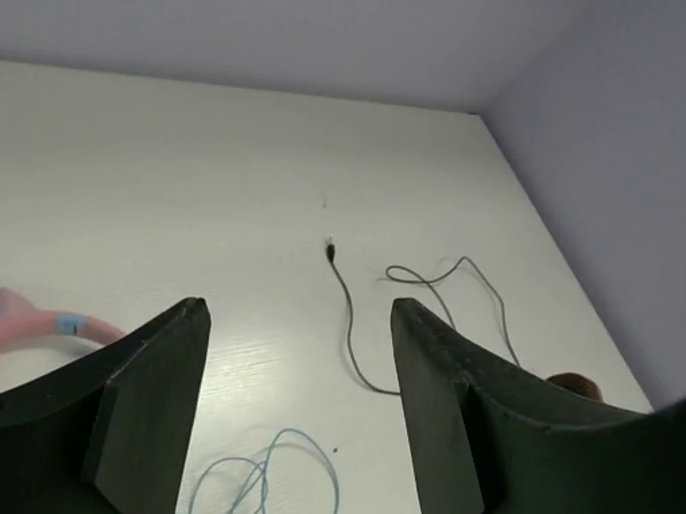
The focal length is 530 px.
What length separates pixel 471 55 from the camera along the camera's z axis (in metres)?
0.849

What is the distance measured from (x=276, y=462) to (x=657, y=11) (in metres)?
0.808

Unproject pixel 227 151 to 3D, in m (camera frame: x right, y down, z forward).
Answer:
(-0.139, -0.126, 0.624)

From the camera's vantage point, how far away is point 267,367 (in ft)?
1.671

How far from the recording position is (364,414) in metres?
0.542

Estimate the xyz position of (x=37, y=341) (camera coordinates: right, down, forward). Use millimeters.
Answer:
(-246, 68, 410)

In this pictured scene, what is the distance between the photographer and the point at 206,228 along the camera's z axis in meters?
0.553

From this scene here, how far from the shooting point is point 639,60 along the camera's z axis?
0.801 meters

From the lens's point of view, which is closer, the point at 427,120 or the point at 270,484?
the point at 270,484

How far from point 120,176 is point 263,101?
24.8 centimetres

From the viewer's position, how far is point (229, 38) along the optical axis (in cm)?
62.1

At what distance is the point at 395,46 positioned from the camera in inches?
29.72

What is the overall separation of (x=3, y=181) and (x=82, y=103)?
13.5 centimetres

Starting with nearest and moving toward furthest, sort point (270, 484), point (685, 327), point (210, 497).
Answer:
point (210, 497), point (270, 484), point (685, 327)

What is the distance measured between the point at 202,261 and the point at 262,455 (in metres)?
0.197

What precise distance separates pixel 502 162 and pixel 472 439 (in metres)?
0.950

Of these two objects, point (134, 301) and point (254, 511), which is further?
point (134, 301)

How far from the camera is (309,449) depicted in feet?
1.609

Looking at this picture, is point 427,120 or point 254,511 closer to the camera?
point 254,511

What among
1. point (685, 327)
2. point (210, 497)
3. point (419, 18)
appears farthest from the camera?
point (685, 327)

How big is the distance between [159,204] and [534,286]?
56.4cm

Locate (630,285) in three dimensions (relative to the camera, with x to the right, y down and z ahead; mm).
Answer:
(450, 44, 846)

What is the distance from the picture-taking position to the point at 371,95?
0.835 metres
